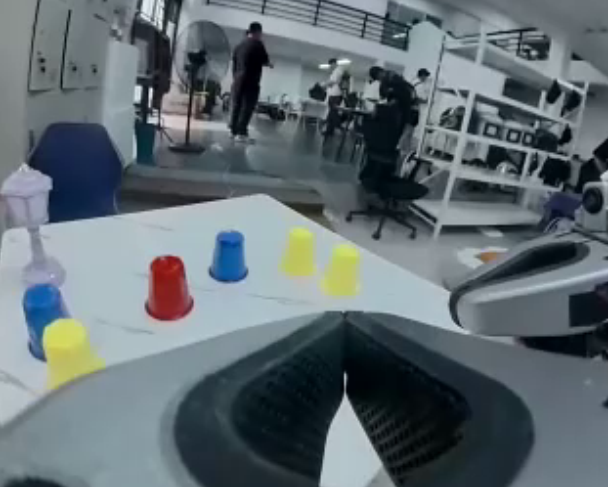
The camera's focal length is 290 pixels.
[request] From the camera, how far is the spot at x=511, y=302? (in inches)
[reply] approximately 5.2 in
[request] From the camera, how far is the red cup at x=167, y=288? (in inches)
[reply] approximately 16.6 in
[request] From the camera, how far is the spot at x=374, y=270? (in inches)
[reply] approximately 25.2 in
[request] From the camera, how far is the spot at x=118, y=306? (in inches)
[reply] approximately 17.2 in
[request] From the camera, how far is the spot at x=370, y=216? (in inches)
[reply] approximately 116.8 in
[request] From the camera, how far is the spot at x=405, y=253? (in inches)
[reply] approximately 92.5 in
